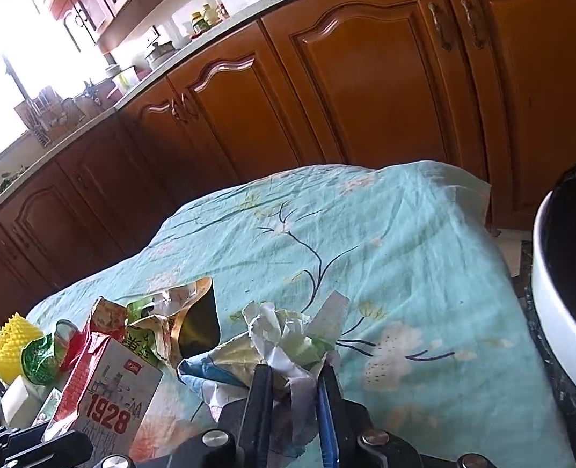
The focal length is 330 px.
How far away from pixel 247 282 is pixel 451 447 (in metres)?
0.208

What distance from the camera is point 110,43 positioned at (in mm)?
1684

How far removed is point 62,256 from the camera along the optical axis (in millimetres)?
1164

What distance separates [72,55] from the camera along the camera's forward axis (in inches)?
59.83

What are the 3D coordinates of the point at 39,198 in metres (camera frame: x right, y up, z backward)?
(-1.015, 0.196, -1.084)

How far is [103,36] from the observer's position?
146.1cm

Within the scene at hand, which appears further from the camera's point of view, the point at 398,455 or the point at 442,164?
the point at 442,164

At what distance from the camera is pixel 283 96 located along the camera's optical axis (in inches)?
34.76

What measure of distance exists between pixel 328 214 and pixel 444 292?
150 mm

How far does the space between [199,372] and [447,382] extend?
4.68 inches

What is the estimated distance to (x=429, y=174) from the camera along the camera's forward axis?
29.4 centimetres

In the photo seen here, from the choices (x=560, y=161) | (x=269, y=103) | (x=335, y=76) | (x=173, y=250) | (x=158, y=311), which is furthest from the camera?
(x=269, y=103)

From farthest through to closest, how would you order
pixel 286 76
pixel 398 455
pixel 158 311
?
1. pixel 286 76
2. pixel 158 311
3. pixel 398 455

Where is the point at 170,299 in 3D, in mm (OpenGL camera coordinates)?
(-89, -48, -236)

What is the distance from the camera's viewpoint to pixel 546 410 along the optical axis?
10.0 cm

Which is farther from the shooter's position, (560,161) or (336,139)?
(336,139)

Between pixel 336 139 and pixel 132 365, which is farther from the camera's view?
pixel 336 139

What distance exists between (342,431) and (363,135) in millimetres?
850

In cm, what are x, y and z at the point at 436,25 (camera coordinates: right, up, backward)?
(30.0, 45.1, -54.0)

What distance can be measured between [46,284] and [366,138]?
1.310 meters

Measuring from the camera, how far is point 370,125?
2.648ft

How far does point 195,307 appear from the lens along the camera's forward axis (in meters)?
0.206

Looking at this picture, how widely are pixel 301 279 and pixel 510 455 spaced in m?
0.188
